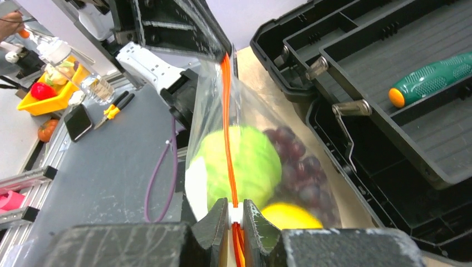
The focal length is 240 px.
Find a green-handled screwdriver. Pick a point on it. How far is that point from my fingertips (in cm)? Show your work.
Where the fingertips would meet: at (236, 196), depth ≈ 14.6 cm
Green-handled screwdriver: at (445, 72), depth ≈ 17.8 cm
Forward = object depth - fingertip depth = 17.8 - 14.6 = 3.2 cm
Right of the fingertips ≈ 15.5 cm
Down from the fingertips ≈ -8.4 cm
Distance = sqrt(forward^2 + right^2 + down^2) = sqrt(3.2^2 + 15.5^2 + (-8.4)^2) = 17.9 cm
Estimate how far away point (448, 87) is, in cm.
17.3
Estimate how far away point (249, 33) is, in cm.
64.3
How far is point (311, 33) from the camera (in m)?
0.34
